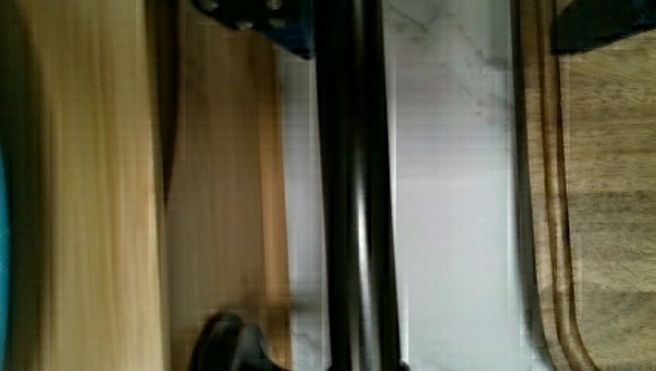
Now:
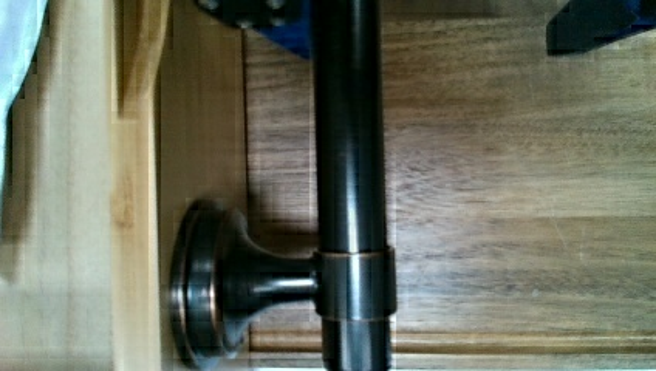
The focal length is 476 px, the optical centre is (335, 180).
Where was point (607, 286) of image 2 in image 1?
out of view
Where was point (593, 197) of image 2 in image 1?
out of view
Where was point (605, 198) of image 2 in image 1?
out of view
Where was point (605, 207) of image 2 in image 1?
out of view
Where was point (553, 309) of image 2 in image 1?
out of view
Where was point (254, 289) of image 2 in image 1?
out of view
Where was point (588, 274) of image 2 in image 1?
out of view
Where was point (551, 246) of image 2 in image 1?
out of view
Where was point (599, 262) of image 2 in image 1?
out of view
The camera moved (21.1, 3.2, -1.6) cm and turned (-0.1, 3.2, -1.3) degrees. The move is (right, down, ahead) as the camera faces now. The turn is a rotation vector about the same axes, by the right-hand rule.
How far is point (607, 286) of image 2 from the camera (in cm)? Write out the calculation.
Same point in image 1: out of view, so can't triangulate
Depth by eye ≈ 20.1 cm
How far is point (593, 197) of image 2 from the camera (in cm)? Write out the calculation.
Same point in image 1: out of view, so can't triangulate
Depth by eye ≈ 20.3 cm
